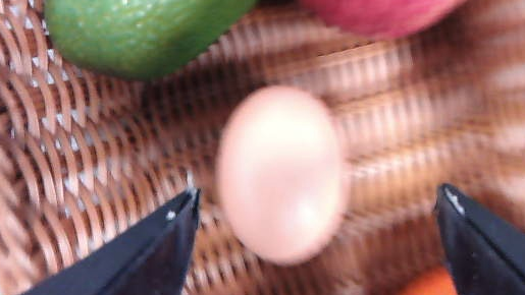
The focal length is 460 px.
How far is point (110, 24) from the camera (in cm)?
13.5
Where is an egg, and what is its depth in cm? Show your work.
Location: (281, 173)
Edges: (283, 85), (283, 264)
Span in the image = 264 - 85 = 179 px
Real span ≈ 5.9 cm
Depth = focal length × real span / span in the image = 460 × 5.9 / 179 = 15.2 cm
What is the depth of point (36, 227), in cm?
13.8
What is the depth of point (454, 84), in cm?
18.3
